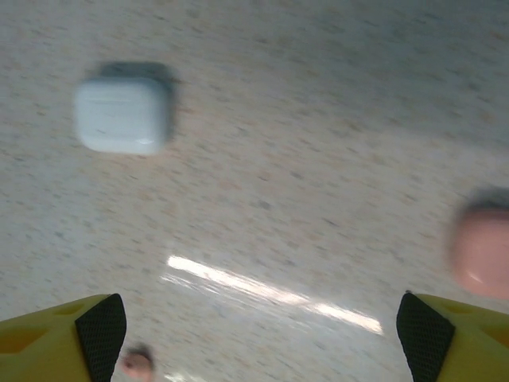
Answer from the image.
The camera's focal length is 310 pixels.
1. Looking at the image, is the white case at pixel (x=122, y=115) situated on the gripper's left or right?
Left
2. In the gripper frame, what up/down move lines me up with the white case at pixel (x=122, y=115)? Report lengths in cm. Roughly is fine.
3 centimeters up
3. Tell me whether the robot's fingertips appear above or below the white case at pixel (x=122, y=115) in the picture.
Below
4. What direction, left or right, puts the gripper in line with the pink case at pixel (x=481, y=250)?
Right
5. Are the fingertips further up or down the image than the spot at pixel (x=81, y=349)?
Up
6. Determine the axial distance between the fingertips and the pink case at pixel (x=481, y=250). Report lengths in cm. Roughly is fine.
About 5 centimeters
